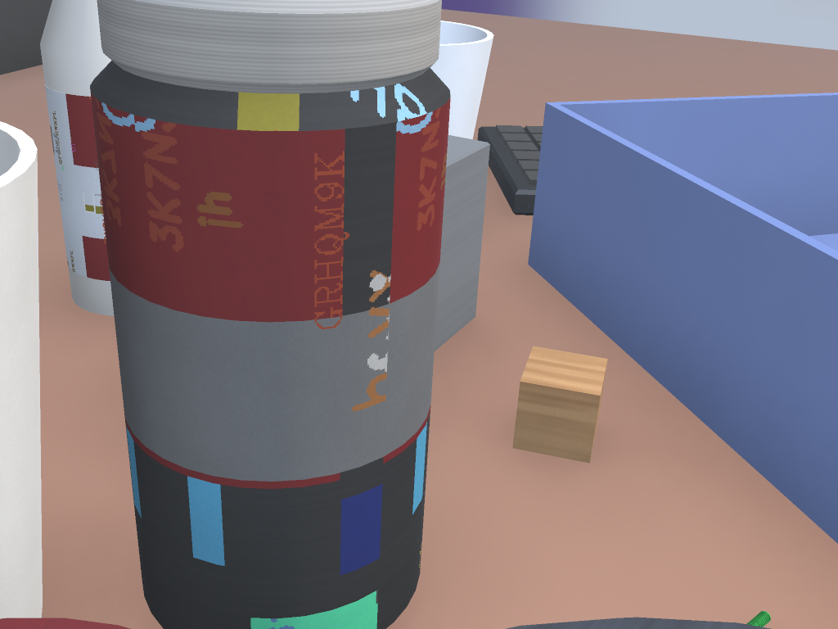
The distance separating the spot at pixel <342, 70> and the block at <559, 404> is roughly 15.7 cm.
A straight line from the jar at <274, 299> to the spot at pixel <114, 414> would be 15.8 cm long.
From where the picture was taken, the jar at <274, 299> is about 16.4 cm away.
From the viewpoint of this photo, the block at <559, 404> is 28.3 cm away.
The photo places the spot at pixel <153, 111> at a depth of 15.4 cm.
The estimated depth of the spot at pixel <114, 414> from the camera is 30.0 cm.
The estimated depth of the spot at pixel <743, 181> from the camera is 44.5 cm.
